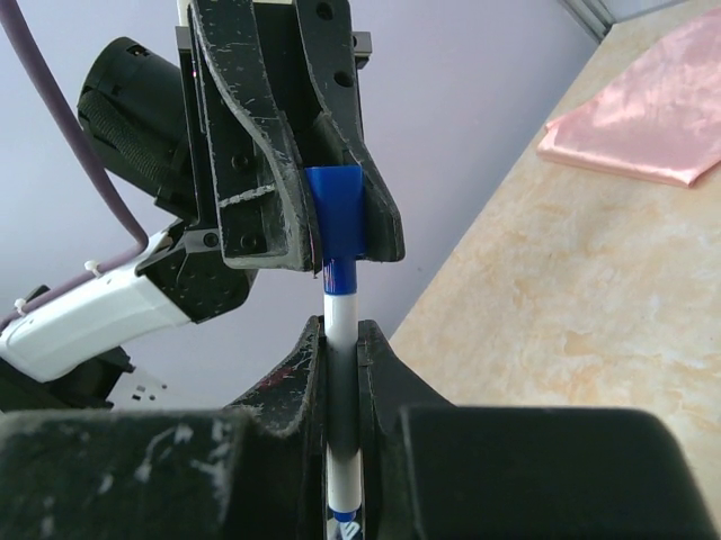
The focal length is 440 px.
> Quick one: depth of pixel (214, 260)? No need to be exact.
Its depth is about 11 in.
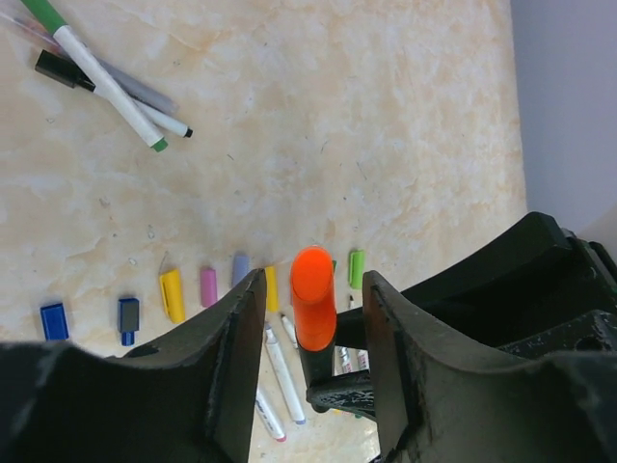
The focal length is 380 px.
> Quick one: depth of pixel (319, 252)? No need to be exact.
Its depth is about 5 in.
